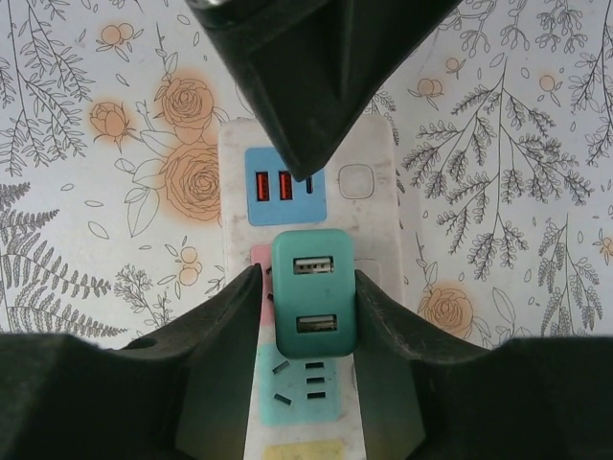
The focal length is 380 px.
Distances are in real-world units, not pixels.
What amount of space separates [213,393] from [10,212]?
173 millimetres

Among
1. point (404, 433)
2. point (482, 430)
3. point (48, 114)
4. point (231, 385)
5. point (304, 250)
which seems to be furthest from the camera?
point (48, 114)

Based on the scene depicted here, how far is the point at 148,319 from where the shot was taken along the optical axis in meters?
0.18

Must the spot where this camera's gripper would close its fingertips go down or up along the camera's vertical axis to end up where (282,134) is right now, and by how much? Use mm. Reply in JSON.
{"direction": "up", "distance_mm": 43}

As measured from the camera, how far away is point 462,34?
207 mm

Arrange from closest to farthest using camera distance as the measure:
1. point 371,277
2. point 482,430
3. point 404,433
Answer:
point 482,430, point 404,433, point 371,277

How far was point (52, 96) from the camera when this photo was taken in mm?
189

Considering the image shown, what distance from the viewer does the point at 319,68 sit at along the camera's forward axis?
0.09 metres

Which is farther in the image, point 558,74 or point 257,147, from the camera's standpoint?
point 558,74

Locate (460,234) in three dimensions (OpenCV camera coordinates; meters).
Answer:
(0.080, 0.003, 0.199)

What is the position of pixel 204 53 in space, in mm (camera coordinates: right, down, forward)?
(-54, -92, 196)

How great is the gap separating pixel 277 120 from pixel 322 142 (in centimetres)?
2.7

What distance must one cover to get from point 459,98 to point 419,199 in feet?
0.20

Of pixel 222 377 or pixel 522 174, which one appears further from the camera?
pixel 522 174

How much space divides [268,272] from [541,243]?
0.489 ft

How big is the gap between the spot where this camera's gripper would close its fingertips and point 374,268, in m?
0.03

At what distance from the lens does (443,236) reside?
0.20m

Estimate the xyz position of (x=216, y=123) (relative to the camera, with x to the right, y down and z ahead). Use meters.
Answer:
(-0.047, -0.054, 0.194)

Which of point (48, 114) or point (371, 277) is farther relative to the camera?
point (48, 114)

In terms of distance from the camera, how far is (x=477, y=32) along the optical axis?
8.17 inches

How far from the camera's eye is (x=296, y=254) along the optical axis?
0.12 metres

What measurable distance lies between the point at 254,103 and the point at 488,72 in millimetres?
177

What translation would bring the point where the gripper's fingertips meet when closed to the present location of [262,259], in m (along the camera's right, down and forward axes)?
(-0.018, -0.006, 0.011)

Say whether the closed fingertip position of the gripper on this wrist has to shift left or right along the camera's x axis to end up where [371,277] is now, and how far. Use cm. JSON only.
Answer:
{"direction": "right", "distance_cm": 2.9}

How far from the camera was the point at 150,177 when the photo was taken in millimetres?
190

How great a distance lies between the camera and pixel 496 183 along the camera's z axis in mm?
202

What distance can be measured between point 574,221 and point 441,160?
81 millimetres
